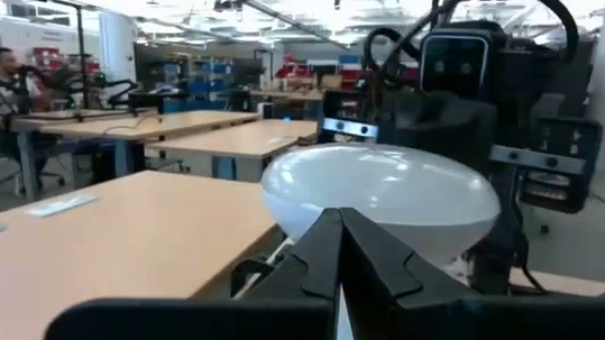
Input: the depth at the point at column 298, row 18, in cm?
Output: 509.1 centimeters
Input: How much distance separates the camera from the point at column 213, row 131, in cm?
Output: 263.7 centimeters
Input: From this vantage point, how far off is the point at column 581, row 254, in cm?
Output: 243.5 centimeters
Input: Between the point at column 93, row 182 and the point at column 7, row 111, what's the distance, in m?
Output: 0.800 meters
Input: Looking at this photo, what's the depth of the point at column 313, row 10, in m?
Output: 5.038 meters
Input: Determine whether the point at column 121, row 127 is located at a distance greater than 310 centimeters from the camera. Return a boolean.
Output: false
